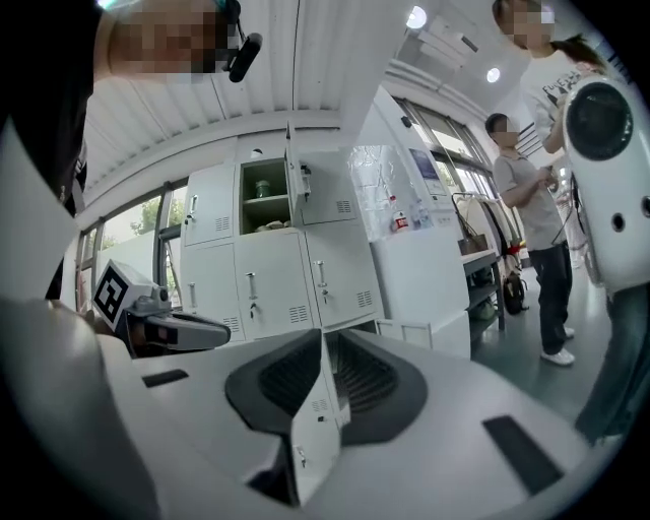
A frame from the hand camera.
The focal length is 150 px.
How far off is the spot at x=435, y=171 from the spot at x=266, y=319 (inches)? Leave out the unit. 90.1
At which pixel can you see a higher locker, and how far away, in inches? It may not be in the frame, in which case answer null. x=266, y=198, 28.6 inches
Note to self: check how much farther the spot at x=445, y=187 is from the camera than the spot at x=345, y=167. Use inches. Leave out the unit. 28.5
